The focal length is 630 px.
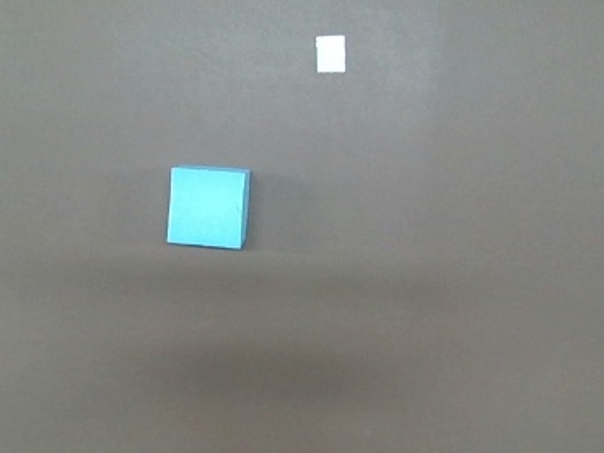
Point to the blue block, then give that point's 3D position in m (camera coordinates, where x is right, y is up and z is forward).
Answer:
(209,206), at (-0.076, 0.016, 0.514)

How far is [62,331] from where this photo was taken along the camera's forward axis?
0.583 metres

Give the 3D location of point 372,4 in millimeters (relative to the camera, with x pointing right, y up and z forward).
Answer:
(59, 189, 550)

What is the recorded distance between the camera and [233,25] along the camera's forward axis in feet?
1.806

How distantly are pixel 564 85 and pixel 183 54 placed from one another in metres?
0.333

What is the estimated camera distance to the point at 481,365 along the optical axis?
592 mm

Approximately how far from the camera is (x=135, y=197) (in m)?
0.569

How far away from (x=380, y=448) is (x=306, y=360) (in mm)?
113

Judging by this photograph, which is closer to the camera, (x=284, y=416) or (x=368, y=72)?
(x=368, y=72)

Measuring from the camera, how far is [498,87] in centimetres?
56.0

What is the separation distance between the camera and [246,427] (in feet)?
1.957

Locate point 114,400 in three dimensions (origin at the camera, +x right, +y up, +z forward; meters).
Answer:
(-0.179, -0.166, 0.592)

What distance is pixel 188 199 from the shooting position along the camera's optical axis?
51.4cm

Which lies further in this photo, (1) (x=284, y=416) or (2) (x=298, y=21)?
(1) (x=284, y=416)

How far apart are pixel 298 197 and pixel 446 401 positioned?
24.0 cm

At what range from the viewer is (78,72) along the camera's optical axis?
55.4 cm

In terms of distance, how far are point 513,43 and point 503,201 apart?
137mm
